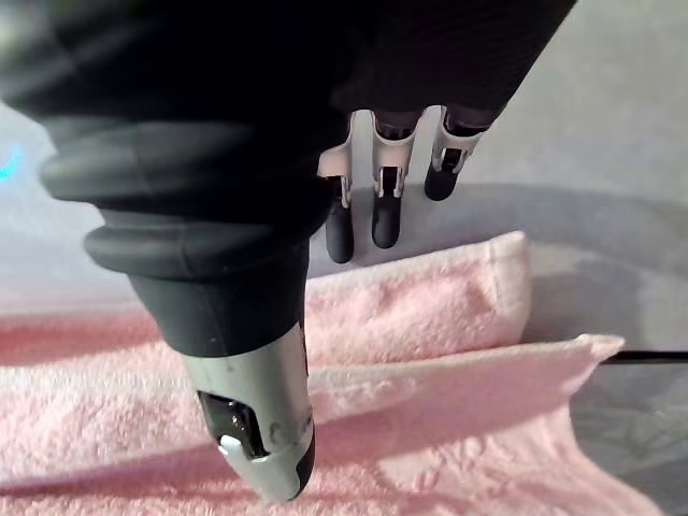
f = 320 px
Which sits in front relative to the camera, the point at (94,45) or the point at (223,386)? The point at (94,45)
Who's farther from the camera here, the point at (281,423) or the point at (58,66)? The point at (281,423)
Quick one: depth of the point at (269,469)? 8.2 centimeters
